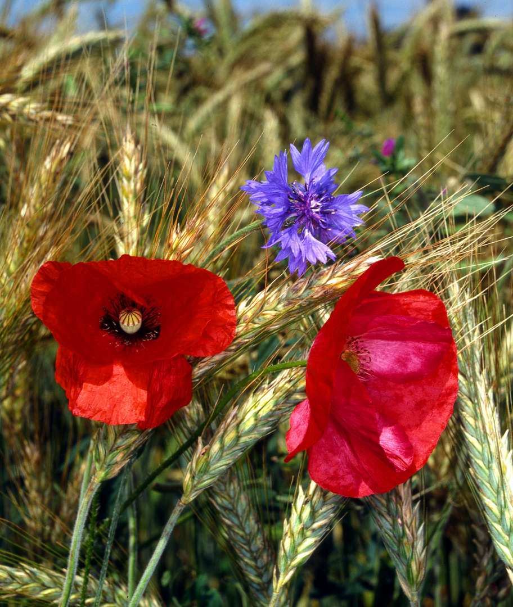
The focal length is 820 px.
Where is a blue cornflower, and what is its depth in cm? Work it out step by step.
Location: (305, 207)
Edges: (291, 145), (323, 263)
Span in the image = sqrt((323 - 291)^2 + (263 - 145)^2) = 122 px
True span ≈ 4.0 cm
Depth = focal length * true span / span in the image = 820 * 4.0 / 122 = 26.9 cm
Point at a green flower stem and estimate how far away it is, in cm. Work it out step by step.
Location: (206, 422)
Edges: (122, 506), (304, 361)
Span in the image = sqrt((304 - 122)^2 + (506 - 361)^2) = 233 px
True span ≈ 7.6 cm
Depth = focal length * true span / span in the image = 820 * 7.6 / 233 = 26.7 cm
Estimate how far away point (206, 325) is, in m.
0.250
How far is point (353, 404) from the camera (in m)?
0.256
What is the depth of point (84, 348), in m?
0.252
